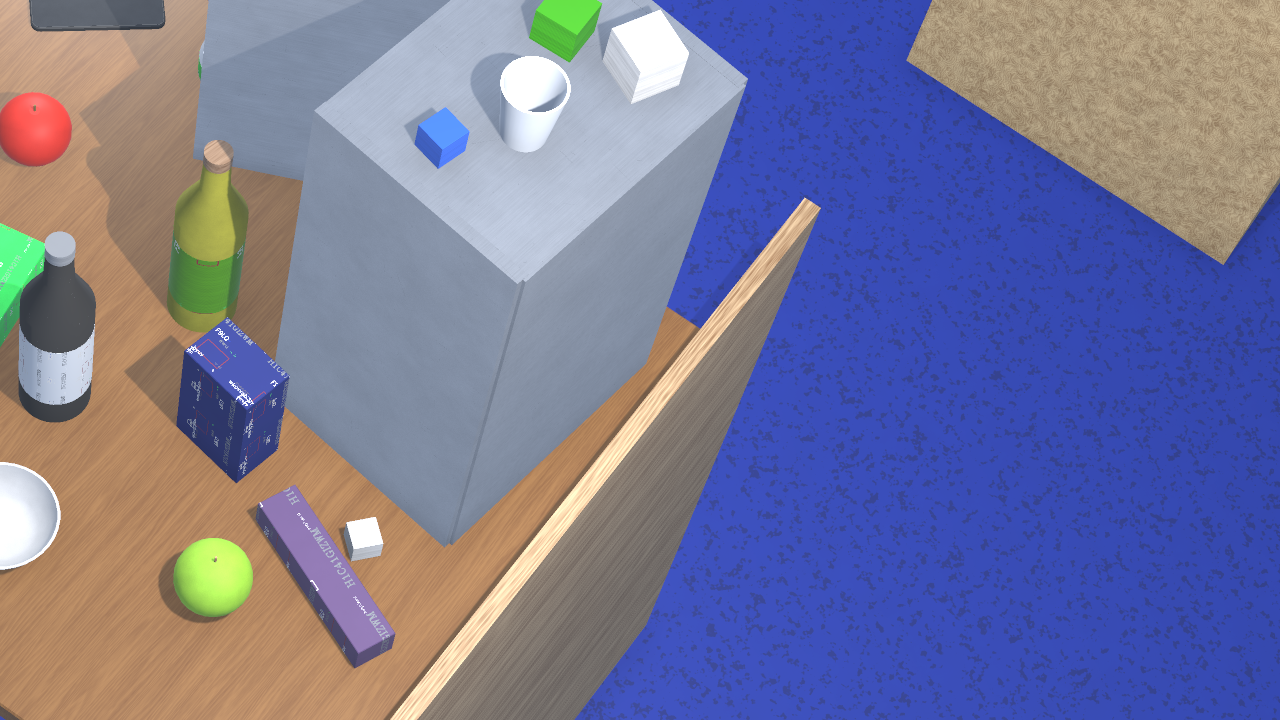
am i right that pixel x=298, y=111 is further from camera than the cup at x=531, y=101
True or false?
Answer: true
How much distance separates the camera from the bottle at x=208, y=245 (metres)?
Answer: 3.34 metres
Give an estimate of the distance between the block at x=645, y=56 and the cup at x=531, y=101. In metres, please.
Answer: 0.12 metres
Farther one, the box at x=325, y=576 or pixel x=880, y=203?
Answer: pixel x=880, y=203
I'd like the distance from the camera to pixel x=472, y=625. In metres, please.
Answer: 3.03 metres
